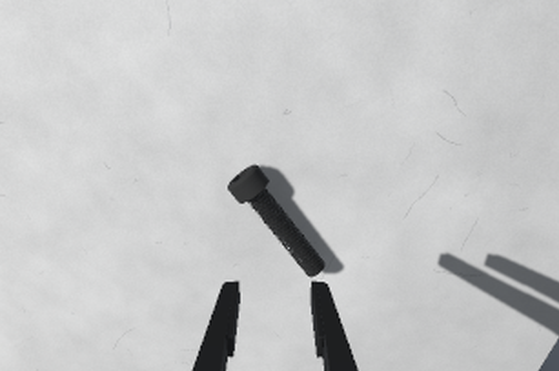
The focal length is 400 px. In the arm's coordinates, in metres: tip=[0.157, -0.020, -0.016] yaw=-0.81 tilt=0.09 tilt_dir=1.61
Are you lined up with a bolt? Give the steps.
Bolt: pixel (275, 217)
Spot straight below the gripper: (289, 174)
Gap right in the picture ≈ -0.005 m
Gap up in the picture ≈ -0.014 m
Picture right, in the arm's axes = (cos(yaw), sin(yaw)) = (cos(-0.81), sin(-0.81)) = (0.689, -0.724)
Picture up, in the arm's axes = (-sin(yaw), cos(yaw)) = (0.724, 0.689)
Move = gap right × picture right + gap up × picture up = -0.005 × (0.689, -0.724) + (-0.014) × (0.724, 0.689) = (-0.014, -0.006) m
Goal = tip + move = (0.157, -0.020) + (-0.014, -0.006) = (0.143, -0.026) m
Distance to move = √((-0.014)² + (-0.006)²) = 0.015 m
Lined up (within 0.02 m)? 0.015 < 0.02, so yes
